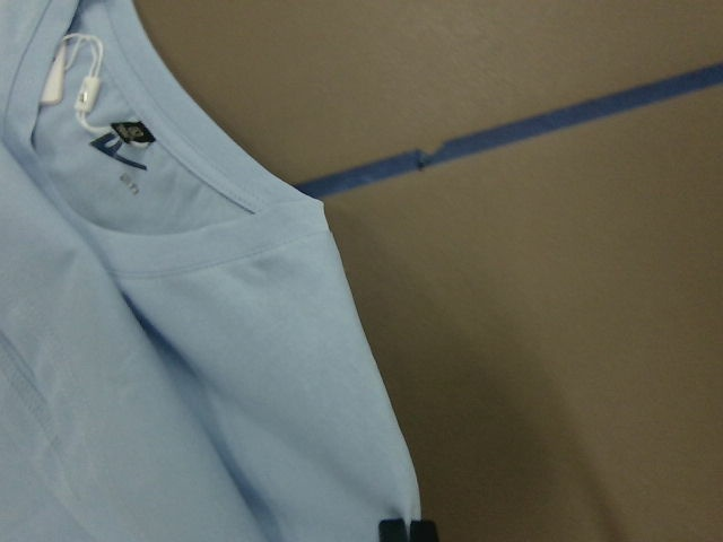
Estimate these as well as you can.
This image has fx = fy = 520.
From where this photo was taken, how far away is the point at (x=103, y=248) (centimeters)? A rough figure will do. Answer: 24 centimeters
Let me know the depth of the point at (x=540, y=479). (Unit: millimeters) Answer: 215 millimeters
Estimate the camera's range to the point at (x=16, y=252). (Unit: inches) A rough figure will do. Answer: 9 inches
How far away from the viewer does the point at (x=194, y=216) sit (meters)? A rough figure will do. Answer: 0.24 meters
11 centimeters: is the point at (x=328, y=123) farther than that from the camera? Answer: yes
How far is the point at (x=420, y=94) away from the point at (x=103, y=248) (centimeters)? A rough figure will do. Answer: 16 centimeters
